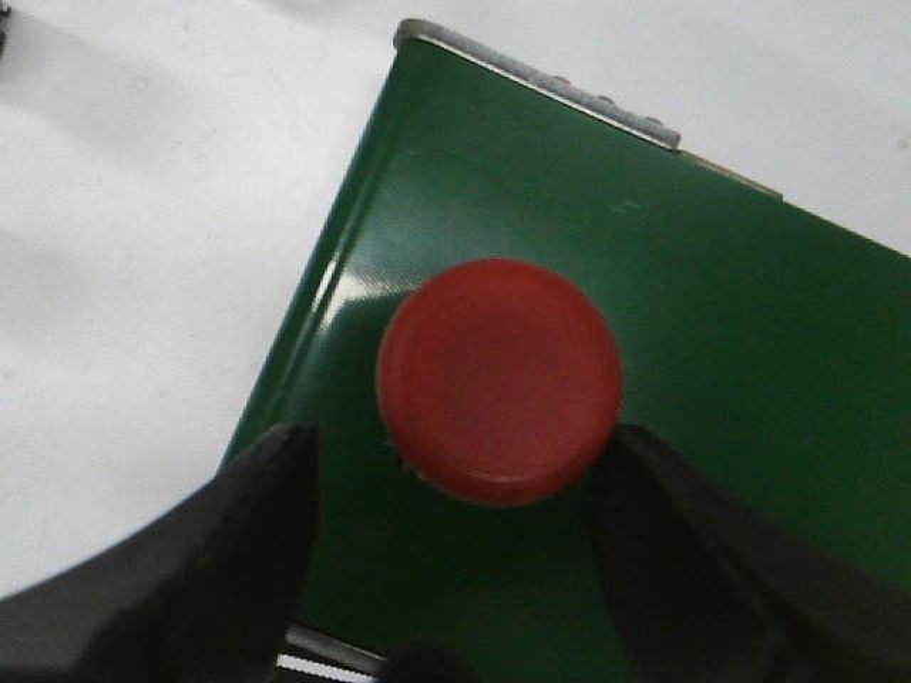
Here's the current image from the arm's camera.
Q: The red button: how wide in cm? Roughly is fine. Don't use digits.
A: four centimetres
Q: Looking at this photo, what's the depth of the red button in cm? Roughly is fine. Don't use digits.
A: eleven centimetres
